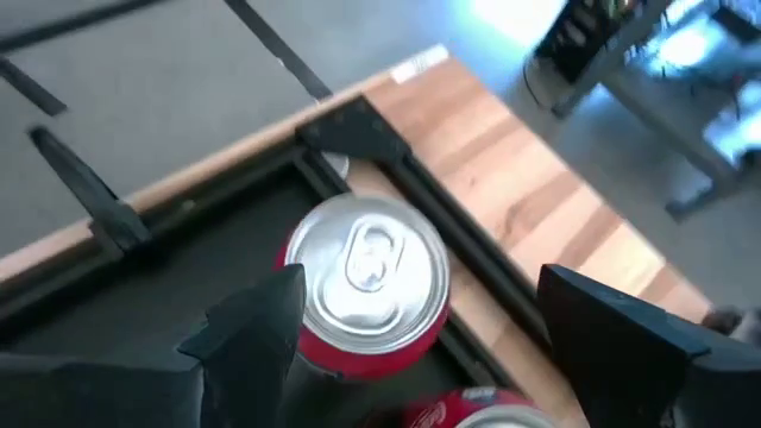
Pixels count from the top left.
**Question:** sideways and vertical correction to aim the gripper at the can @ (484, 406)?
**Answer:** 0.021 m right; 0.044 m down.

